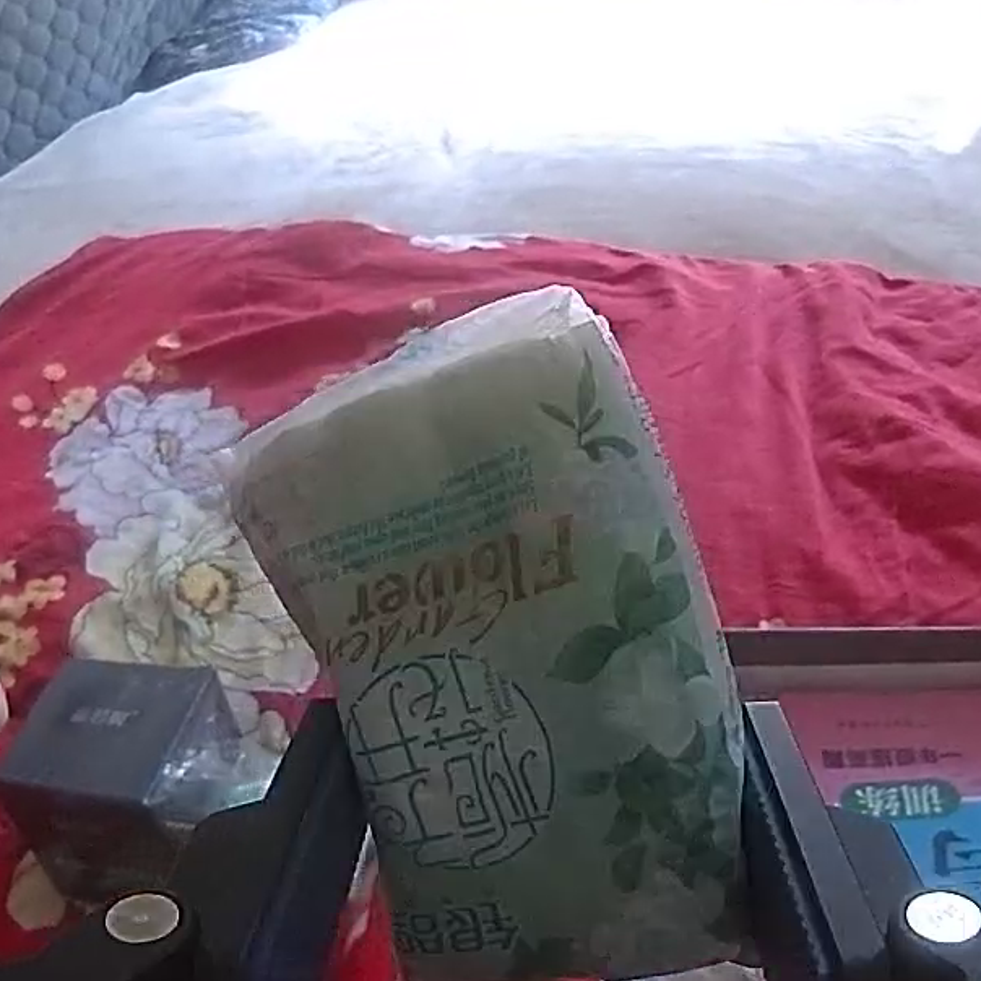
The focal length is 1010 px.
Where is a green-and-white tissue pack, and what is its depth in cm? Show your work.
Location: (470, 522)
Edge pixels: (346, 725), (708, 594)
Apparent span = sqrt((708 - 346)**2 + (725 - 594)**2) = 385 px
Real span ~ 4.2 cm
Depth = focal length * real span / apparent span = 1010 * 4.2 / 385 = 11.0 cm
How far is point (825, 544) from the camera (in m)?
0.500
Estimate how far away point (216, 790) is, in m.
0.342
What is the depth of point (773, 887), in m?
0.090
